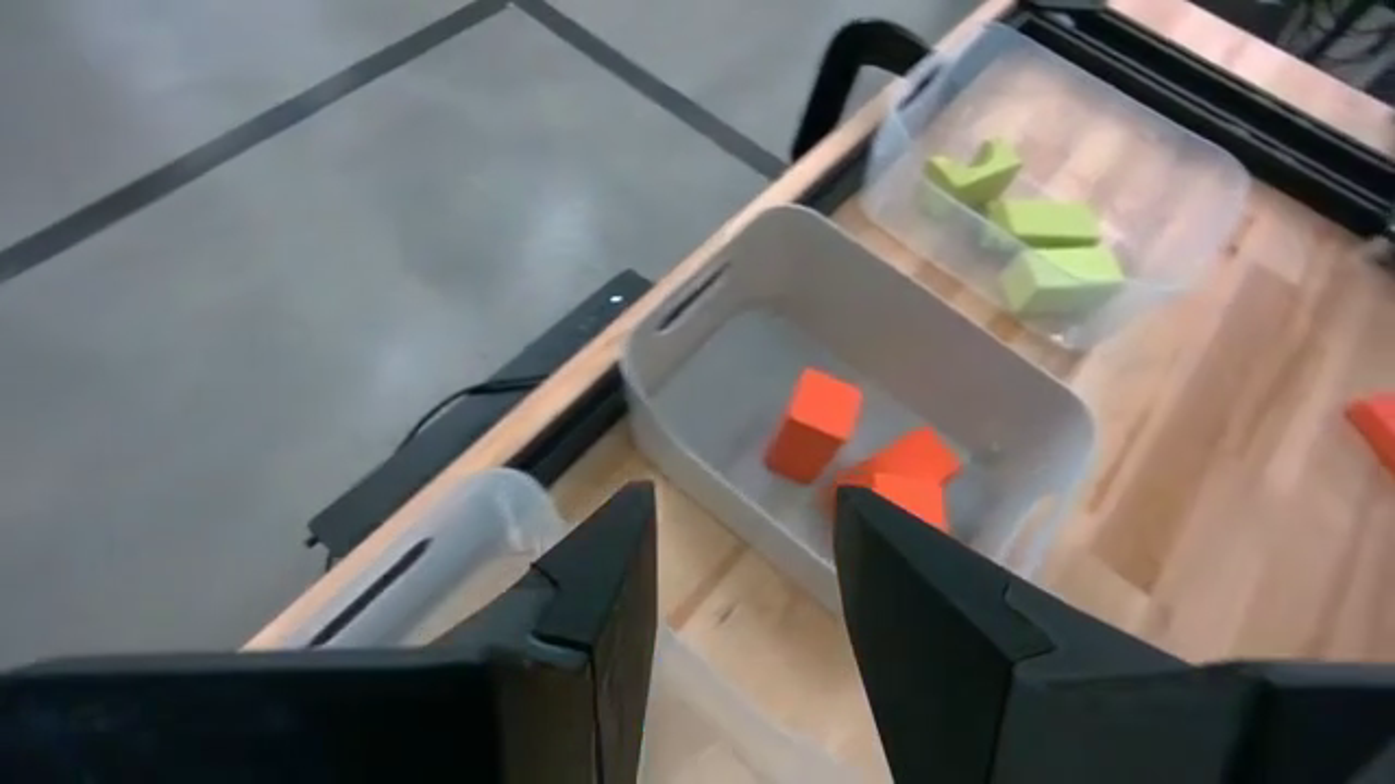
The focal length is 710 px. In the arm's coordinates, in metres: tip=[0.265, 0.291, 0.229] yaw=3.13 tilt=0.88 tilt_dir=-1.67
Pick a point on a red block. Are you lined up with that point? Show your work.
Red block: at (825, 401)
Where the gripper would land if lowered straight down: (674, 708)
Gap right in the picture ≈ 0.065 m
Gap up in the picture ≈ 0.126 m
Picture right, in the arm's axes = (cos(yaw), sin(yaw)) = (cos(3.13), sin(3.13)) = (-1.000, 0.012)
Picture up, in the arm's axes = (-sin(yaw), cos(yaw)) = (-0.012, -1.000)
Move = gap right · picture right + gap up · picture up = 0.065 · (-1.000, 0.012) + 0.126 · (-0.012, -1.000) = (-0.067, -0.125) m
New position = tip + move = (0.265, 0.291) + (-0.067, -0.125) = (0.198, 0.166) m
Length of the move = √((-0.067)² + (-0.125)²) = 0.142 m
Lined up (within 0.02 m)? 0.142 ≥ 0.02, so no
